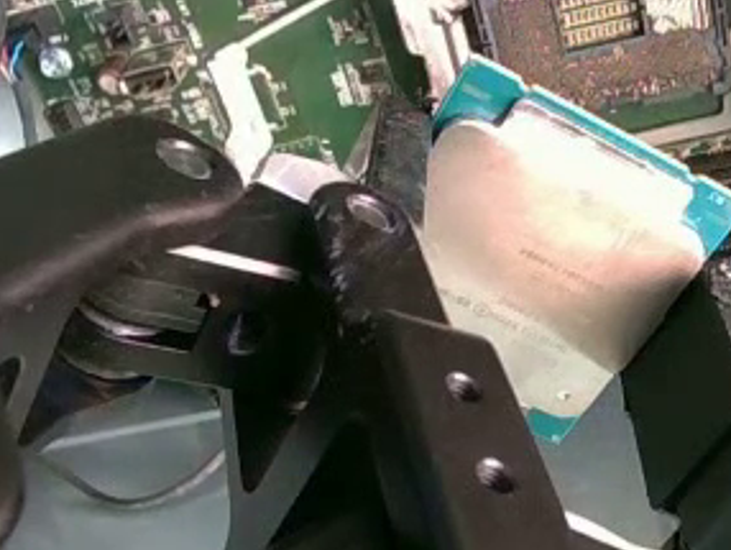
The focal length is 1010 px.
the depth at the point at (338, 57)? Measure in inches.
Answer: 10.0
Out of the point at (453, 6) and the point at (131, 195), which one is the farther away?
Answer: point at (453, 6)
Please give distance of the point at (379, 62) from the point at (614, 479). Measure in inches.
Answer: 4.6
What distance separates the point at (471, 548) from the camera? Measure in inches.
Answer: 2.8
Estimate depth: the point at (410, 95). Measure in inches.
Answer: 10.2
